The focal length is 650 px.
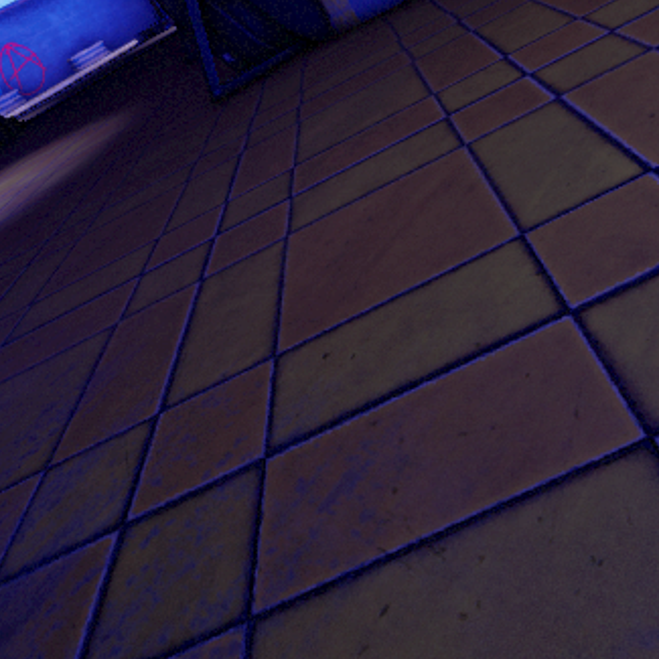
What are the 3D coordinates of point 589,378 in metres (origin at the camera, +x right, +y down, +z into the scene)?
(0.57, 0.10, 1.40)

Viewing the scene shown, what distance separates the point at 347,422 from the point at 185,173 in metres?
3.55

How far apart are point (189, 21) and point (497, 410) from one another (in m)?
6.02

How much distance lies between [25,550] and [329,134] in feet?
8.48

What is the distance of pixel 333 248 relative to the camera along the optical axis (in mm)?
2566

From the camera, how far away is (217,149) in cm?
492

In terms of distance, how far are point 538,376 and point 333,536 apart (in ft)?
1.88

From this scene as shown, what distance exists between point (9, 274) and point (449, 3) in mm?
3978

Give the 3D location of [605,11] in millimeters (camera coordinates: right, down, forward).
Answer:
(1438, -1664, 3036)

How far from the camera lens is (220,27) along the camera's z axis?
21.8ft

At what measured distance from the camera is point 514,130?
252 cm

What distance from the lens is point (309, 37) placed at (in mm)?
6475

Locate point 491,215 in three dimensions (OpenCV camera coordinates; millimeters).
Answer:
(553, -390, 2115)

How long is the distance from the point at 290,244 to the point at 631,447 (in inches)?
73.0

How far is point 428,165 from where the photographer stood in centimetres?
270

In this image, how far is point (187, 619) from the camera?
61.1 inches

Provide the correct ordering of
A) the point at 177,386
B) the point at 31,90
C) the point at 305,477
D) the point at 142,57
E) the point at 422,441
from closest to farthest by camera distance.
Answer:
the point at 422,441
the point at 305,477
the point at 177,386
the point at 142,57
the point at 31,90

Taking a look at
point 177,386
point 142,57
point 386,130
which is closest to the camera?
point 177,386

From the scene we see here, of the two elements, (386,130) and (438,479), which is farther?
(386,130)

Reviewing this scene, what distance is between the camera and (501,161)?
2377 mm

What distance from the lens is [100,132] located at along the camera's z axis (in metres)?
9.28

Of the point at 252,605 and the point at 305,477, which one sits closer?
the point at 252,605
